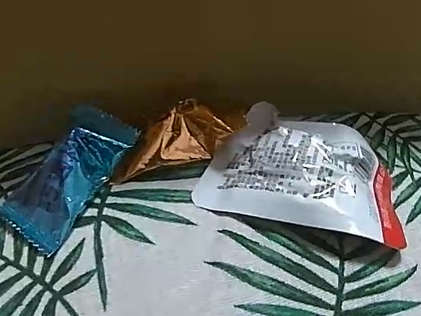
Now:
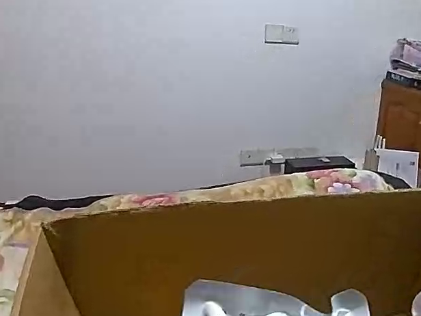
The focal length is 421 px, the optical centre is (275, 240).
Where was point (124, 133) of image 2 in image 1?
out of view
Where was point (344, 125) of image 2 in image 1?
out of view
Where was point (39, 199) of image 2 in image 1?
out of view
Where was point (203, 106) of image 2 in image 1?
out of view
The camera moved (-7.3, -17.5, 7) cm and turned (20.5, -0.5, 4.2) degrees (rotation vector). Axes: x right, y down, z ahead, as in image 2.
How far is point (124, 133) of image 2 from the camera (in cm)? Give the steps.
In image 1: out of view, so can't triangulate
Depth by eye ≈ 175.7 cm
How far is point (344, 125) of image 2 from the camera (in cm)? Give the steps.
In image 1: out of view, so can't triangulate
Depth by eye ≈ 215.3 cm
